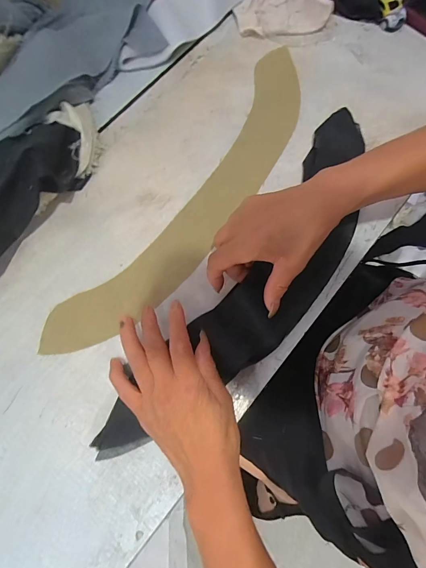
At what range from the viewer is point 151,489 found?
294 millimetres

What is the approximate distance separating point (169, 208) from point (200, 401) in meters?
0.217

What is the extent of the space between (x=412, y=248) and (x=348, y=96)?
0.488 metres

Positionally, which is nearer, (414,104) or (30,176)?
(30,176)

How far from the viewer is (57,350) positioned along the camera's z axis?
325 millimetres

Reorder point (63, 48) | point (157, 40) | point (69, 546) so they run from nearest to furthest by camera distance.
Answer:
point (69, 546)
point (63, 48)
point (157, 40)

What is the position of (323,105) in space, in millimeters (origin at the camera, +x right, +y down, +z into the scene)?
(140, -227, 405)

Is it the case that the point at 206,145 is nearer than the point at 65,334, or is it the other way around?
the point at 65,334

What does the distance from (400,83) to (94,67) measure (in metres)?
0.387

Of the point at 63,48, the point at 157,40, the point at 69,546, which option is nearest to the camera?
the point at 69,546

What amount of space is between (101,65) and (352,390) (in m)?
0.481

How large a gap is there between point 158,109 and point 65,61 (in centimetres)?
11.1

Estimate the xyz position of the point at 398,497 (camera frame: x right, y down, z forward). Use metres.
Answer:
(0.132, 0.151, 0.225)

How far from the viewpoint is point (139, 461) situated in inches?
11.81

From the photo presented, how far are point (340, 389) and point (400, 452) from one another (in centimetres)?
11.5

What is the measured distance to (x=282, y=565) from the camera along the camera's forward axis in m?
0.646

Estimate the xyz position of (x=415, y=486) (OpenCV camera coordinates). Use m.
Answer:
(0.136, 0.136, 0.214)

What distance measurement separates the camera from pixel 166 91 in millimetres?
404

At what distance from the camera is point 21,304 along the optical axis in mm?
337

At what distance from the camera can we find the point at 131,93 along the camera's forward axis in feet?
1.360

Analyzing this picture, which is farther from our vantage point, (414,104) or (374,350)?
(414,104)

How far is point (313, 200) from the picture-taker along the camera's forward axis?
253 millimetres

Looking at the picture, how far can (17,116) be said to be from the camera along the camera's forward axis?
355 millimetres
